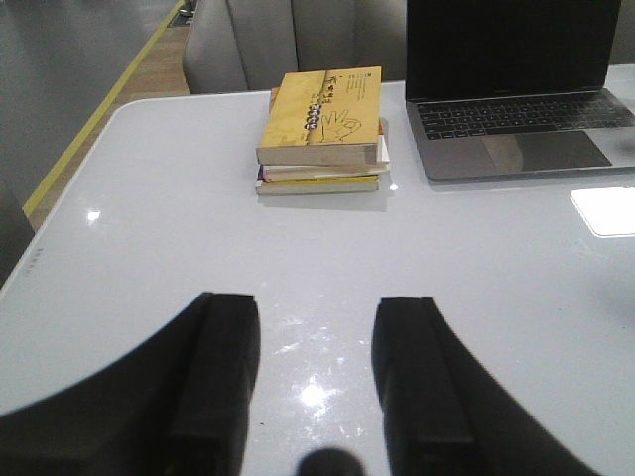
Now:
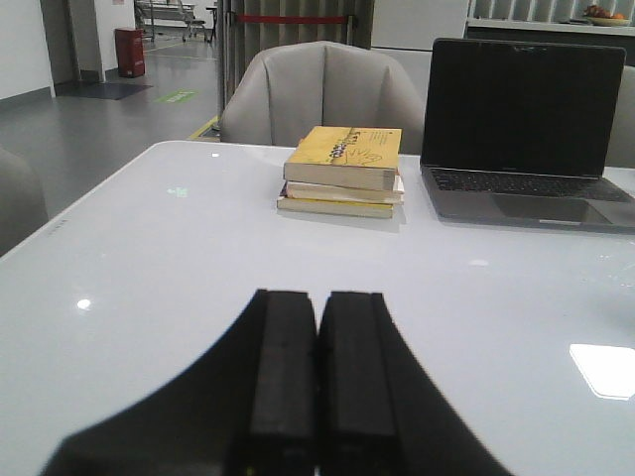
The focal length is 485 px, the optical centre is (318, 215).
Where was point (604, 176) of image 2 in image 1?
[606, 85]
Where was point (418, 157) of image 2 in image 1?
[402, 84]
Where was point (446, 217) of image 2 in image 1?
[436, 181]
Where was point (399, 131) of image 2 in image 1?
[378, 70]
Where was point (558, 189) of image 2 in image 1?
[555, 118]
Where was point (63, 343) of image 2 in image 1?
hidden
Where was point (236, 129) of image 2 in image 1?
[201, 70]
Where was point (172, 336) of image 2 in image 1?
hidden
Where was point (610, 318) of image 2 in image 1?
[605, 306]
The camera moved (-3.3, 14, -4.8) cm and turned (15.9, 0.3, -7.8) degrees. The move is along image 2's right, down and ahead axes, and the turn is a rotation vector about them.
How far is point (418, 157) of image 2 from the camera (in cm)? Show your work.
Match in image 1: (402, 84)
Lens distortion: small
Without the rotation = (402, 84) rotated by (-15.9, -0.3, 7.8) degrees = (404, 233)
Disparity in y = 233 − 157 = 76 px
Pixels from centre = 233 − 215 = 18 px
Depth = (focal length × move down − pixels from centre × move ahead) / disparity = (485 × 14 − 18 × (-4.8)) / 76 = (6790 − (-86.4)) / 76 = 6876.4 / 76 = 90.5 cm
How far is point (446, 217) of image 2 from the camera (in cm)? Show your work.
Match in image 1: (436, 181)
Lens distortion: small
Without the rotation = (436, 181) rotated by (-15.9, -0.3, 7.8) degrees = (430, 333)
Disparity in y = 333 − 217 = 116 px
Pixels from centre = 333 − 215 = 118 px
Depth = (focal length × move down − pixels from centre × move ahead) / disparity = (485 × 14 − 118 × (-4.8)) / 116 = (6790 − (-566.4)) / 116 = 7356.4 / 116 = 63.4 cm
